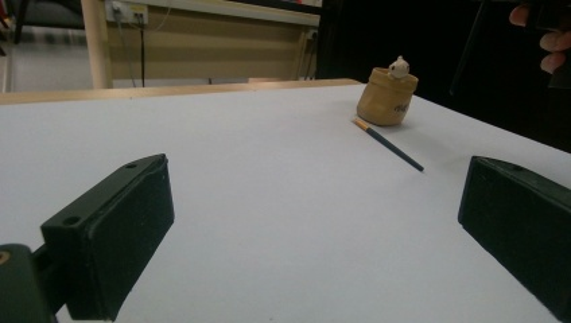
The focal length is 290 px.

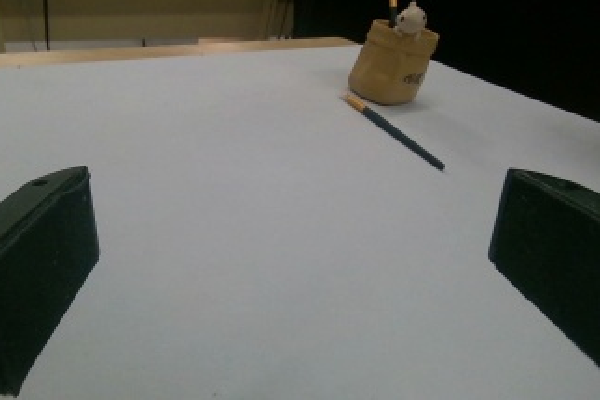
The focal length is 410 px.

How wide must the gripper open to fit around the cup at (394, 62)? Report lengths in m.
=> 0.073m
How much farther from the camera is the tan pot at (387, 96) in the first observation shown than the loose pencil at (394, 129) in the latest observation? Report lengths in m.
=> 0.065m
